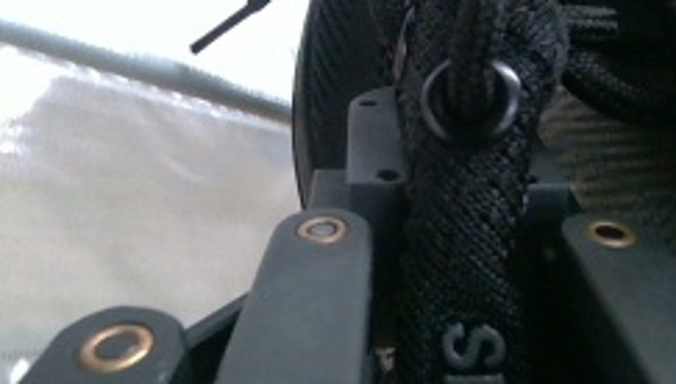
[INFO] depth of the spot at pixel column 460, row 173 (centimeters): 8.0
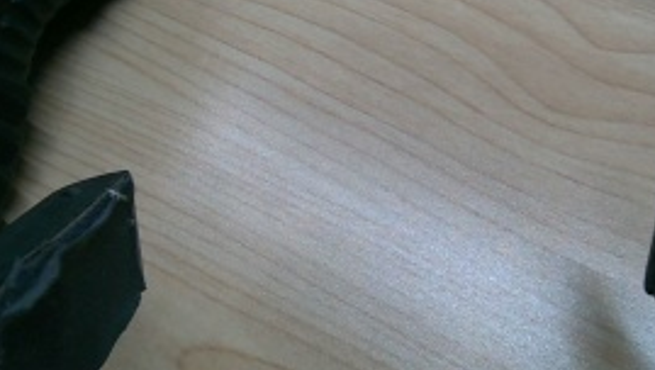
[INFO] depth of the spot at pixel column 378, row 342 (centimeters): 11.2
